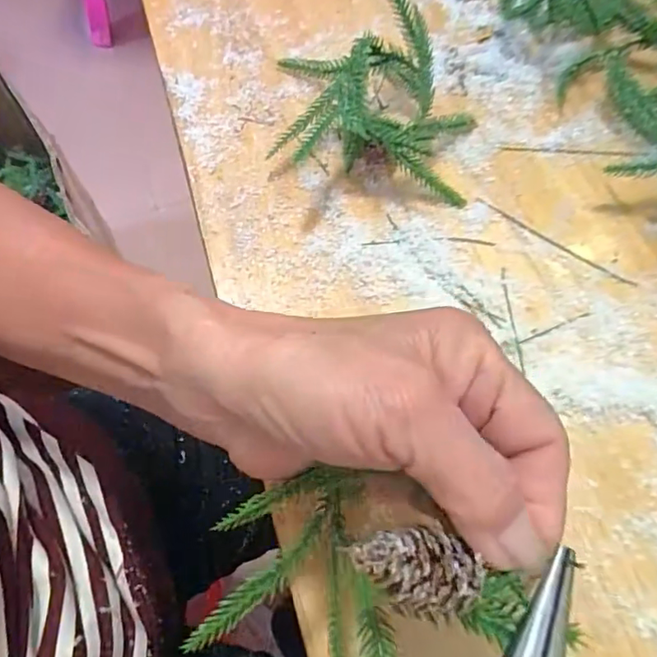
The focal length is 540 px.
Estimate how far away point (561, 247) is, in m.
0.29
